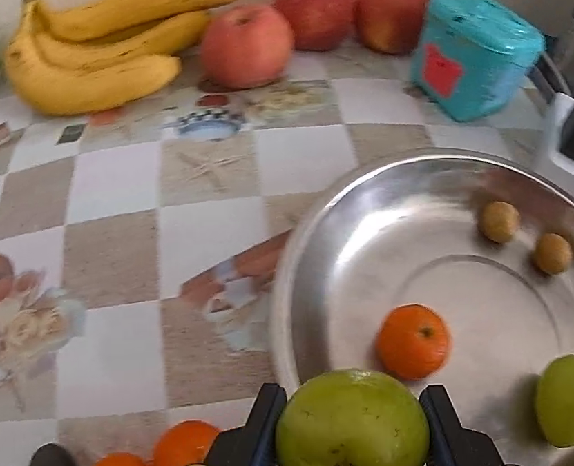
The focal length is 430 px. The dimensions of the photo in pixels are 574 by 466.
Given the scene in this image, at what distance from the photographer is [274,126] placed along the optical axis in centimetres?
30.6

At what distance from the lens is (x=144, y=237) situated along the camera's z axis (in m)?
0.252

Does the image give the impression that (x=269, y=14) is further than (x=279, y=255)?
Yes

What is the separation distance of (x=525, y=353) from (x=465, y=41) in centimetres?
22.0

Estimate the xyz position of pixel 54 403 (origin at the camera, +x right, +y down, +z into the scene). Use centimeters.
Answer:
(-13.2, 8.8, 19.6)

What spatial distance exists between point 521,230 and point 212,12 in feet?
1.041

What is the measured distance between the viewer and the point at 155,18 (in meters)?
0.331

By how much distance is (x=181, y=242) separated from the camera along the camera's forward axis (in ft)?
0.820

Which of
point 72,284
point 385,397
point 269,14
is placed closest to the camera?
point 385,397

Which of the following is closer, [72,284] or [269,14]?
[72,284]

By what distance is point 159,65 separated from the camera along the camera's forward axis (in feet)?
1.012

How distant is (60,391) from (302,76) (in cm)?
29.5

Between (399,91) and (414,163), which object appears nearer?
(414,163)

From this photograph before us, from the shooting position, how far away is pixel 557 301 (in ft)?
0.760

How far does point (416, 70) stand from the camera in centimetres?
33.8

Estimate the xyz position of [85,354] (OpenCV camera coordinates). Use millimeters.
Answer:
(-115, 64, 212)

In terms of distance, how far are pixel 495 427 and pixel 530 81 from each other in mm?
356

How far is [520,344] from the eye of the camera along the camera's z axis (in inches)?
8.53

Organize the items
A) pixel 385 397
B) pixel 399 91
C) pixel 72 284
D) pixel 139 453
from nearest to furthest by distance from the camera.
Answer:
pixel 385 397 < pixel 139 453 < pixel 72 284 < pixel 399 91

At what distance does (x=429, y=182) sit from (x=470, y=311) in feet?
0.279

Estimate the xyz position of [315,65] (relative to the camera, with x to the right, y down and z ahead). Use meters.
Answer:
(0.021, -0.151, 0.360)

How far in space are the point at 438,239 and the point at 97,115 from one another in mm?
279

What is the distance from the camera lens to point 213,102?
0.322 meters
